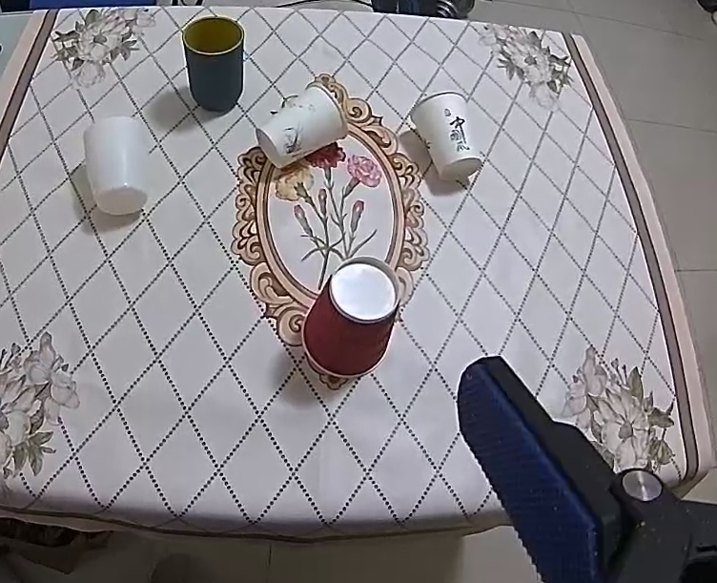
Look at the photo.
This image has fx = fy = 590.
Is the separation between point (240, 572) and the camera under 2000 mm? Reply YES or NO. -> YES
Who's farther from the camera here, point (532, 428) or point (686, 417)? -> Point (686, 417)
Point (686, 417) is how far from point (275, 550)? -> Approximately 857 mm
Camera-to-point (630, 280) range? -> Approximately 685 mm
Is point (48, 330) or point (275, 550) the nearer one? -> Point (48, 330)
